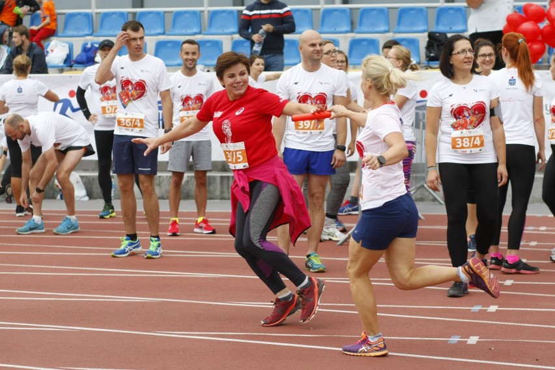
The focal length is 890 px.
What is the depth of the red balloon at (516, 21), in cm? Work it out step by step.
Endpoints: (509, 27), (523, 14)
Real span ≈ 28.1 cm
Span in pixels = √((523 − 509)² + (27 − 14)²) = 19 px
Depth = focal length × real span ÷ span in pixels = 890 × 28.1 ÷ 19 = 1316.3 cm
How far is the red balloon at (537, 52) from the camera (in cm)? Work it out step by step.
Endpoints: (536, 40), (536, 63)
Real span ≈ 35.2 cm
Span in pixels = 63 − 40 = 23 px
Depth = focal length × real span ÷ span in pixels = 890 × 35.2 ÷ 23 = 1362.1 cm
